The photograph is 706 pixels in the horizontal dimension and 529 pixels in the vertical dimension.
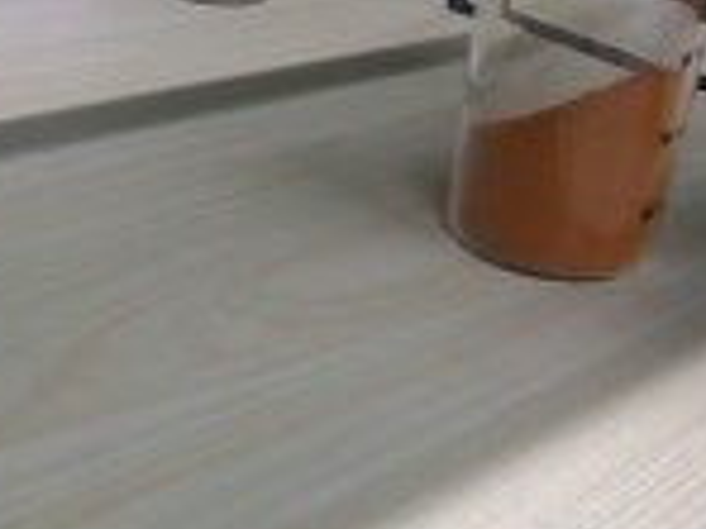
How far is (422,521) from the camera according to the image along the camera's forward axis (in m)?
0.197

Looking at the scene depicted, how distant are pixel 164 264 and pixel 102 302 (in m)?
0.027

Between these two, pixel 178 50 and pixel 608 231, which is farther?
pixel 178 50

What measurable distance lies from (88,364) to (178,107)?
0.187m

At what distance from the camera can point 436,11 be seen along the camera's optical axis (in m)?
0.587

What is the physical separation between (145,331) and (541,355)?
3.76 inches

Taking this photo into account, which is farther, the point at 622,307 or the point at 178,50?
the point at 178,50

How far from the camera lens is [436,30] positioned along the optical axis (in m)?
0.541

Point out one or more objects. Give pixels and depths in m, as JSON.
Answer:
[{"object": "jar", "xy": [584, 59], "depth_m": 0.259}]

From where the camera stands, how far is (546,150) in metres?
0.274

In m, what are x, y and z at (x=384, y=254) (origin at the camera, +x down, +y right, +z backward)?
(-0.003, 0.008, -0.298)

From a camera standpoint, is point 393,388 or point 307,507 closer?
point 307,507

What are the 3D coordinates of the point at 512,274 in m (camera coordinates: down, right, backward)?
(0.002, 0.043, -0.295)

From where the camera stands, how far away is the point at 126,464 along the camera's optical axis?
0.201 meters

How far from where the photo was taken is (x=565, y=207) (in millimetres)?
282

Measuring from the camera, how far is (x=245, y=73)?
443mm

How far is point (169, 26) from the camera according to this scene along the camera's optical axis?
507 millimetres

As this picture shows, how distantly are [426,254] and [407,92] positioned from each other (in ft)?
0.515
